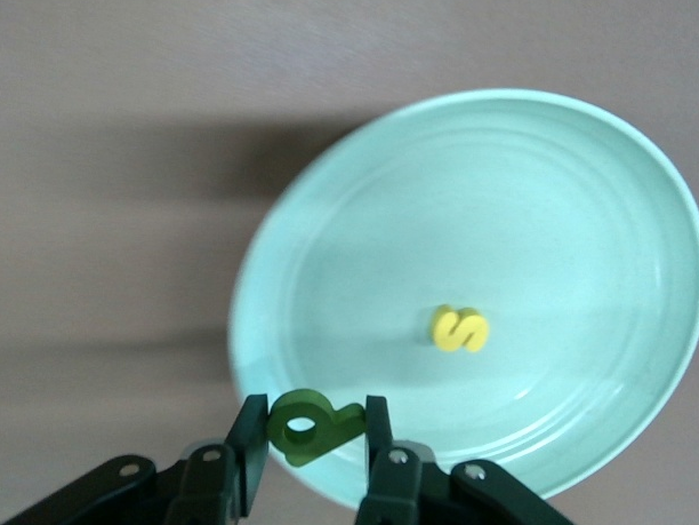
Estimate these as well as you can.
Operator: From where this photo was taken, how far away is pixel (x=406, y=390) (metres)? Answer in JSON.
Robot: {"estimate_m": 0.214}
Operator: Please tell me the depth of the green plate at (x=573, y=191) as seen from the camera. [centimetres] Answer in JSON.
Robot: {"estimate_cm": 18.6}
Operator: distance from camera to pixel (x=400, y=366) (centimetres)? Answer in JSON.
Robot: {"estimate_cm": 20.9}
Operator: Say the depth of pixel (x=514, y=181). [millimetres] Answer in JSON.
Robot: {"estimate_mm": 184}
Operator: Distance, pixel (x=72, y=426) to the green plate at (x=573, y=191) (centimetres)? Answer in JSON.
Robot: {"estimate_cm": 25.8}
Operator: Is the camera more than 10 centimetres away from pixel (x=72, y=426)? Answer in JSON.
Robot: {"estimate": true}
